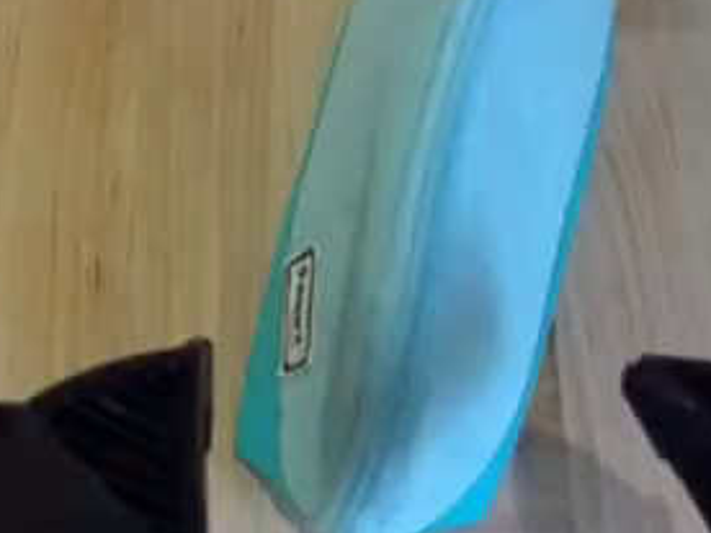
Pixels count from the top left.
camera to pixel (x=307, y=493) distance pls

24 centimetres.

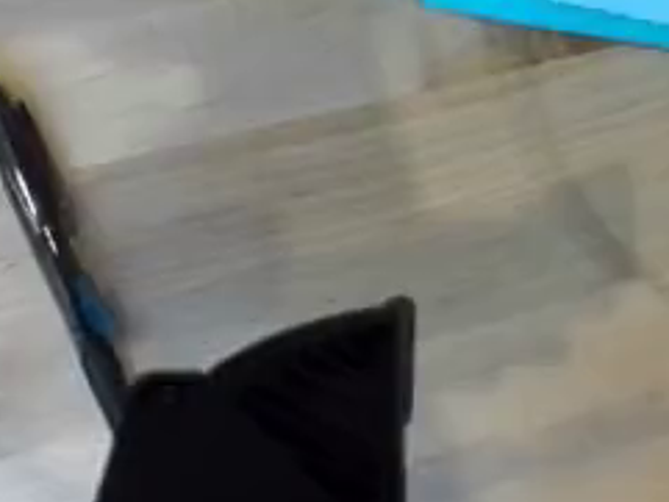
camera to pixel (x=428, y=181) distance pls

37 centimetres.

